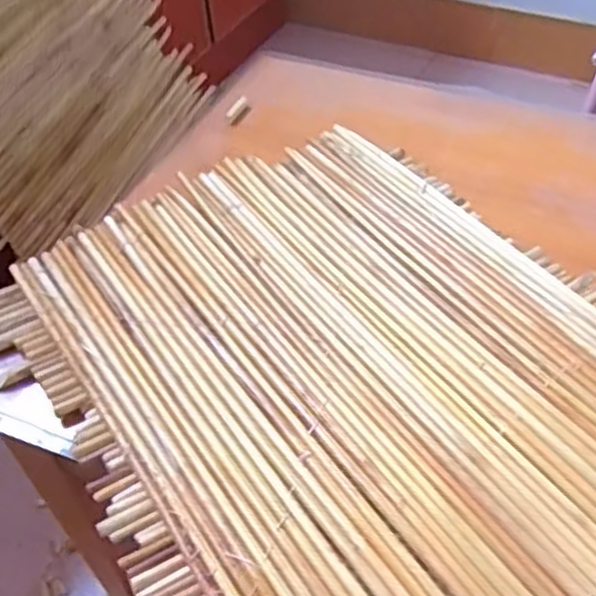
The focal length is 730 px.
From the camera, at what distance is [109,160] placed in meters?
1.224

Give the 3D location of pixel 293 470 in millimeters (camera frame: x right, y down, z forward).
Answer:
(-3, 122, 503)

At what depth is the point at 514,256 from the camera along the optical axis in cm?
63.6

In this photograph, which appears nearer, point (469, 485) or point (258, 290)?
point (469, 485)

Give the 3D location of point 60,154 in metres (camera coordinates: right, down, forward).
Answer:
(-0.352, -0.208, 1.162)

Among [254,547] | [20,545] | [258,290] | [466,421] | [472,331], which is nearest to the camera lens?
[254,547]

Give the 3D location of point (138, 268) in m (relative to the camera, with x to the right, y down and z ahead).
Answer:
(-0.138, -0.023, 0.663)

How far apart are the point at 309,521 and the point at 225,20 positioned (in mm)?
1345

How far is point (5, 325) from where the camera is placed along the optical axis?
641mm

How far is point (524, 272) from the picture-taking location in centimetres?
62.0

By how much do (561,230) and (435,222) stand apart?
0.384 ft

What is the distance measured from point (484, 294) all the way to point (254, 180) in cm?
26.4

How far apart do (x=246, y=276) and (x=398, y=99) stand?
0.359 m

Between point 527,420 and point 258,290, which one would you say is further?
point 258,290

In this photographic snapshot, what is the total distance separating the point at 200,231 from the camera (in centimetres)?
68.9

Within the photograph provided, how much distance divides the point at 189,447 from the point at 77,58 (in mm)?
820

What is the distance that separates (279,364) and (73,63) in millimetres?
769

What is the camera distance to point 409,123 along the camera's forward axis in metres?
0.837

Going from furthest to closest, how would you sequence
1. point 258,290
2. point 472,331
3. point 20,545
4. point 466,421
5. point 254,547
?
point 20,545, point 258,290, point 472,331, point 466,421, point 254,547

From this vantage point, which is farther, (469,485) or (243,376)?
(243,376)

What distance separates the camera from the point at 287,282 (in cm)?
64.2

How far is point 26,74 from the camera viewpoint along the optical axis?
3.659ft

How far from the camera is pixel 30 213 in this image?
1.133 m
